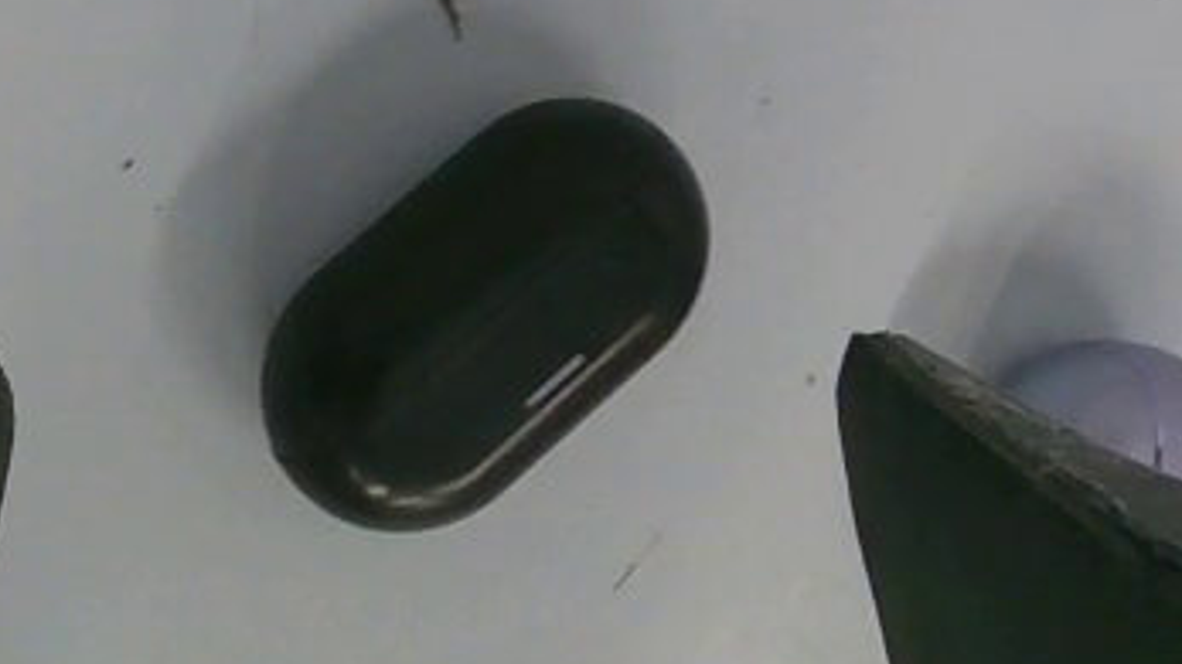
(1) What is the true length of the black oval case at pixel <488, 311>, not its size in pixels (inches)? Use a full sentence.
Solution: The longest side of the black oval case at pixel <488, 311> is approximately 2.6 inches.
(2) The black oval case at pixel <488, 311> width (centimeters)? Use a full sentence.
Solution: Edge to edge, the black oval case at pixel <488, 311> spans 3.7 centimeters.
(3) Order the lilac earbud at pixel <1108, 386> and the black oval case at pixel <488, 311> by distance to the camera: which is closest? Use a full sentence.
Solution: Out of the lilac earbud at pixel <1108, 386> and the black oval case at pixel <488, 311>, closest to the camera is the black oval case.
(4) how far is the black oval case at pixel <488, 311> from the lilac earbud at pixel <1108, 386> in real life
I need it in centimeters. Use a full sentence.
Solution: A string stretched from the lilac earbud at pixel <1108, 386> to the black oval case at pixel <488, 311> would measure 10.8 centimeters.
